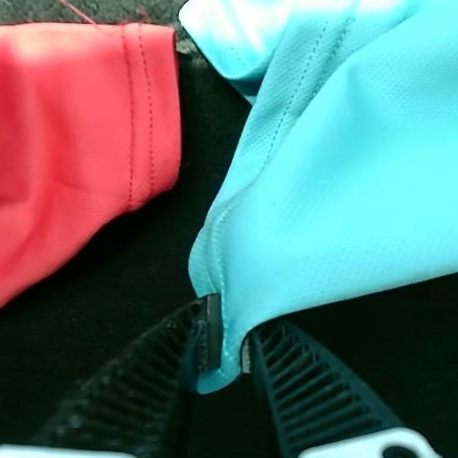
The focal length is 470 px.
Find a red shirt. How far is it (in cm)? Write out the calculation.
Pixel: (38, 158)
Opposite edges: (62, 23), (62, 265)
Size in the image = 265 - 23 = 242 px
Actual size ≈ 8.8 cm
Distance from the camera = focal length × actual size / size in the image = 470 × 8.8 / 242 = 17.1 cm
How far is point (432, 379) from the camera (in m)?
0.217
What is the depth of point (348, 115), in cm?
15.2
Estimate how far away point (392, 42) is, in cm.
15.4
